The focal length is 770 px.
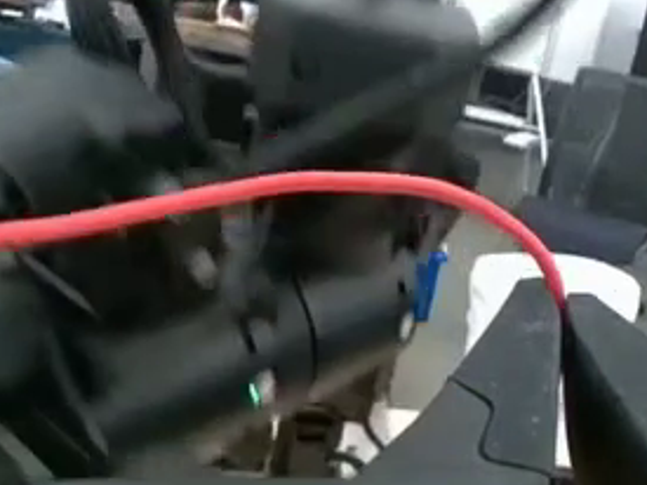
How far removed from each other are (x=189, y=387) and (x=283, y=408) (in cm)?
3.7

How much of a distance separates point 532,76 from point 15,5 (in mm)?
3275

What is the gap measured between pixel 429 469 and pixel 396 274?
181 mm

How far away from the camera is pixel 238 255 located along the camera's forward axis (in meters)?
0.208

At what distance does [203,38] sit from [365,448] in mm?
1847

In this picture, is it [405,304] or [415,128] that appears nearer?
[415,128]

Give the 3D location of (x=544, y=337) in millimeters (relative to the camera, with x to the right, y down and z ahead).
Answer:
(25, 11, 84)

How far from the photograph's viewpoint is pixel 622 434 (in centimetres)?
7.0

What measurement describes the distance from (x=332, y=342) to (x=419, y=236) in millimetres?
43

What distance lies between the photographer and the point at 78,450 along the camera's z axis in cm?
17.2

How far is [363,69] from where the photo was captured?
7.36 inches

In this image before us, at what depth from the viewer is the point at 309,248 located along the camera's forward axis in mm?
217

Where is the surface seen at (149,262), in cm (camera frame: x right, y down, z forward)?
(-3.6, 0.4, 17.4)

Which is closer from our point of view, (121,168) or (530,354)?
(530,354)

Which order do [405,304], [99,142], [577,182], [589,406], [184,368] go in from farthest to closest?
[577,182] > [405,304] > [184,368] > [99,142] > [589,406]

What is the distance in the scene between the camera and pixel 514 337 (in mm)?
85

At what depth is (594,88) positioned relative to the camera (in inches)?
114.87

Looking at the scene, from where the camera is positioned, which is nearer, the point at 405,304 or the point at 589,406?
the point at 589,406

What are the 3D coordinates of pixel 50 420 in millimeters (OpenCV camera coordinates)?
(-54, 36, 175)

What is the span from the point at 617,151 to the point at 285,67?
9.604 ft

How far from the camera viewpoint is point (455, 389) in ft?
0.241

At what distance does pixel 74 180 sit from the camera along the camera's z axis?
0.160 m

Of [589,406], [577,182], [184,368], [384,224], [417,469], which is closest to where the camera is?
[417,469]
